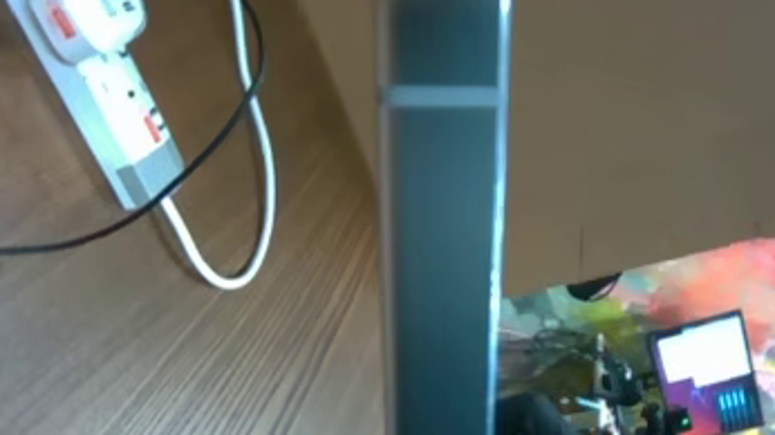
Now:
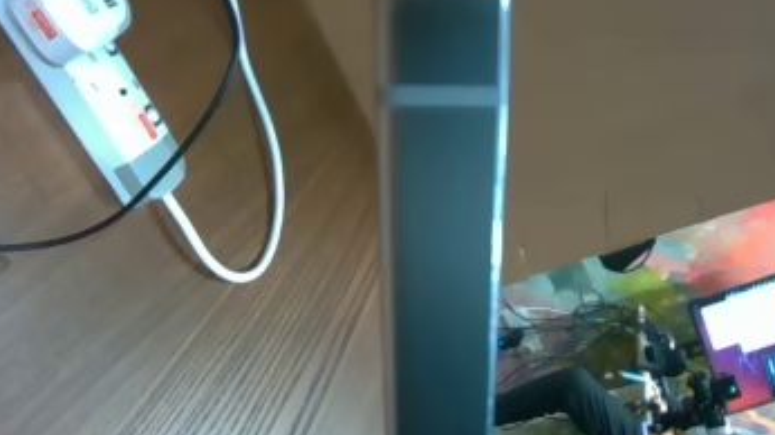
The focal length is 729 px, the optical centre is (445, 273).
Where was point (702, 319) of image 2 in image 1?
[658, 351]
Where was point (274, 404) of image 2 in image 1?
[252, 413]
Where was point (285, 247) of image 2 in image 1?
[272, 257]
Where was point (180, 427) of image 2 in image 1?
[163, 430]
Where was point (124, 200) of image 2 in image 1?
[125, 203]
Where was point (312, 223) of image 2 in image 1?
[298, 235]
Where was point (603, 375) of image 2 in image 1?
[559, 400]
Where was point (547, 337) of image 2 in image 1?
[506, 359]
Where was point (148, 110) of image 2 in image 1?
[153, 114]
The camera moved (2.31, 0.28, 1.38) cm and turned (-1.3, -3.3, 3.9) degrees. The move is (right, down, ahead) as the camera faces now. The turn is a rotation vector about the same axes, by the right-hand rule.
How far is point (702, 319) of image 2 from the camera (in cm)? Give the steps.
Match in image 1: (658, 351)
Lens distortion: small
Corrected for the turn = (658, 351) rotated by (1.3, 3.3, -3.9) degrees = (708, 319)
Shift in x = 708 − 702 = 6 px, too small to triangulate
Estimated depth ≈ 238.6 cm
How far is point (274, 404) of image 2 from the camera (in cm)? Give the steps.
Match in image 1: (252, 413)
Lens distortion: small
Corrected for the turn = (252, 413) rotated by (1.3, 3.3, -3.9) degrees = (306, 405)
Shift in x = 306 − 274 = 32 px
Pixels from centre = 306 − 445 = -139 px
Depth = (focal length × move right − pixels from centre × move ahead) ÷ shift = (729 × 2.31 − (-139) × 1.38) ÷ 32 = (1683.99 − (-191.82)) ÷ 32 = 1875.81 ÷ 32 = 58.6 cm
